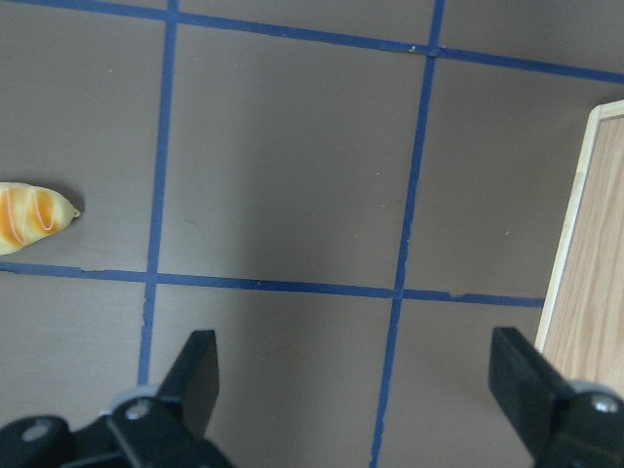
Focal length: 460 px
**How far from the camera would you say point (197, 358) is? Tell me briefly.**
Roughly 12.4cm.

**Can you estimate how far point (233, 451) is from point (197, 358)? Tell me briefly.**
roughly 38.5cm

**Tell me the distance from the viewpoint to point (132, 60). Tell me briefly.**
Close to 40.4cm.

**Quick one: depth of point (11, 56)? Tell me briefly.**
Approximately 39.3cm.

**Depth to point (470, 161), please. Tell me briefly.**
About 45.0cm.

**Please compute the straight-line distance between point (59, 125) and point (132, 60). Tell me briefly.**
roughly 8.6cm

